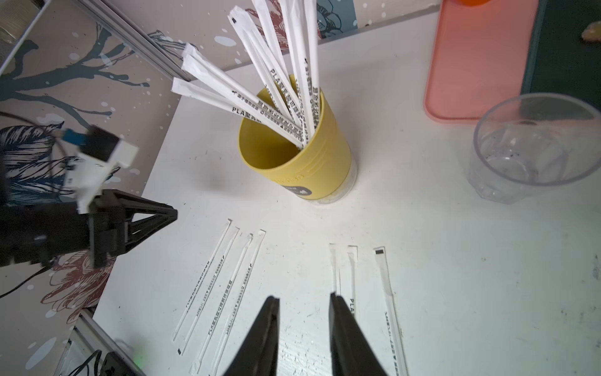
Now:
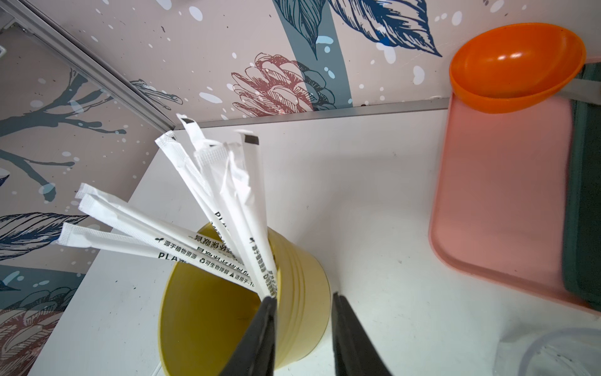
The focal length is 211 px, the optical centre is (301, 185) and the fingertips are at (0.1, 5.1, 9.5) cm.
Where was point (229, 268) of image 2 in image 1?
[279, 120]
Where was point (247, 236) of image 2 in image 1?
[303, 55]
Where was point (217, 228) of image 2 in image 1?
[270, 88]
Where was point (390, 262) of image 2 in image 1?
[393, 132]
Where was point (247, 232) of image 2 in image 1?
[303, 52]
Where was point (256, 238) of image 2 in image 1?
[308, 59]
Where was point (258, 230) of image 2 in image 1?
[311, 52]
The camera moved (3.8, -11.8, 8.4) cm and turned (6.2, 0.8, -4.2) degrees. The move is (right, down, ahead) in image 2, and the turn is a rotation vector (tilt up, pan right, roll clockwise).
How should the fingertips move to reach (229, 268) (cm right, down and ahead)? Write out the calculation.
In image 1: (279, 120)
Lens distortion: small, but non-square pixels can throw off triangulation
Depth by eye ≈ 18.9 cm
Right of the camera ≈ -6.5 cm
Down from the camera ≈ 6.9 cm
Offset = (right, down, depth) − fingertips = (-6.5, 6.9, 18.9) − (0.1, 5.1, 9.5) = (-6.6, 1.8, 9.4) cm
Between the fingers? no
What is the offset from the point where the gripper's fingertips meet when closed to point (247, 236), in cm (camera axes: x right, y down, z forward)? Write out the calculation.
In image 1: (303, 55)
Lens distortion: small, but non-square pixels can throw off triangulation
Depth by eye ≈ 12.5 cm
Right of the camera ≈ -3.2 cm
Down from the camera ≈ 2.8 cm
Offset = (right, down, depth) − fingertips = (-3.2, 2.8, 12.5) − (0.1, 5.1, 9.5) = (-3.3, -2.3, 3.0) cm
Between the fingers? no
